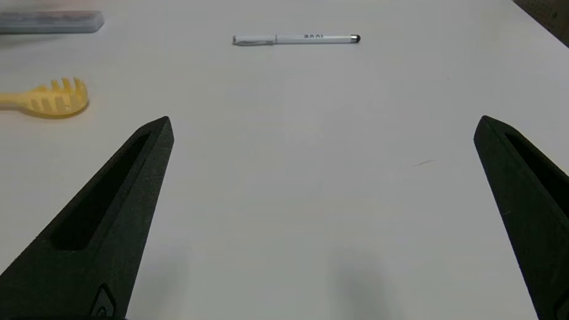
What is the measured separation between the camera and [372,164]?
27.8 cm

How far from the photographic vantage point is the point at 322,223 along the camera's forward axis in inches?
9.38

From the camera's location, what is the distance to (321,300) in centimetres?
20.0

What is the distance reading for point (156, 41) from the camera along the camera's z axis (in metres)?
0.44

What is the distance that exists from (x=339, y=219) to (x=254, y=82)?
0.579 ft

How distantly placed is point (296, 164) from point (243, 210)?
0.175 ft

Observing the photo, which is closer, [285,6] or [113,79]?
[113,79]

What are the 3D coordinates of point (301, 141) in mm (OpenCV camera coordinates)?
(13, -14, 298)

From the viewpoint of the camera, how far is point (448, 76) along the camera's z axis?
1.229 feet

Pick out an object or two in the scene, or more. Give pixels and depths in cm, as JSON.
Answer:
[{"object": "case", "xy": [47, 22], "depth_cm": 45.9}]

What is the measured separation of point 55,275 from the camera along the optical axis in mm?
68

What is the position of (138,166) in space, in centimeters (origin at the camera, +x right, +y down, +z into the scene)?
(-3.5, 0.1, 9.5)

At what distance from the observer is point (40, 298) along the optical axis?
0.06 meters

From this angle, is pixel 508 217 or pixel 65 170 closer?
pixel 508 217

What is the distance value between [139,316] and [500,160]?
17.4 cm

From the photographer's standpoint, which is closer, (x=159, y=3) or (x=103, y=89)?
(x=103, y=89)

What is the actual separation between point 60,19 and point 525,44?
1.750ft

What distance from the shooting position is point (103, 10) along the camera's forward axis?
51.6 centimetres
